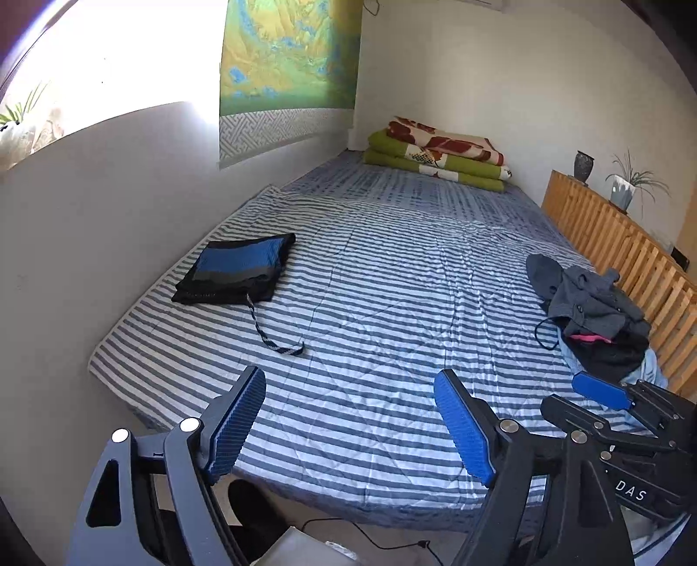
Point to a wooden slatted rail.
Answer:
(618,243)

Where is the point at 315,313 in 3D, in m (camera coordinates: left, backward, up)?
(0.065, -0.512, -0.037)

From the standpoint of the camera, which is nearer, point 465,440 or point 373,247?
point 465,440

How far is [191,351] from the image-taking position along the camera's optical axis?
0.417 metres

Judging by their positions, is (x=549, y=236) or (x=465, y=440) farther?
(x=549, y=236)

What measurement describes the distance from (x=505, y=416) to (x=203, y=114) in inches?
37.04

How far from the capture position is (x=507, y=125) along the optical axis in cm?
149.9

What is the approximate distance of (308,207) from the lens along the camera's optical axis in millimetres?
915

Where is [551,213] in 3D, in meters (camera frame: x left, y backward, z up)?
(-1.277, -1.264, 0.507)

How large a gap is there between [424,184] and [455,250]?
0.754 meters

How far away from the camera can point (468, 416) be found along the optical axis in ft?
0.281

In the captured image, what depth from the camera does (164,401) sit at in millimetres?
333

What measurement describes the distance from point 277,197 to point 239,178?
0.699 feet

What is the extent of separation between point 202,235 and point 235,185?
0.706 ft

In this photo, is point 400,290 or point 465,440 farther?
point 400,290

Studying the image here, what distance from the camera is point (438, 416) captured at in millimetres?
355

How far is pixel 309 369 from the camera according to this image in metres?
0.415

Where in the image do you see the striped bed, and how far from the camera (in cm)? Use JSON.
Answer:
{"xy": [392, 283], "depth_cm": 59.5}

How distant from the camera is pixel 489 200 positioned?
125.3 centimetres

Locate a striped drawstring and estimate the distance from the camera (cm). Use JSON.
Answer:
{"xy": [273, 346], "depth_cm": 44.2}
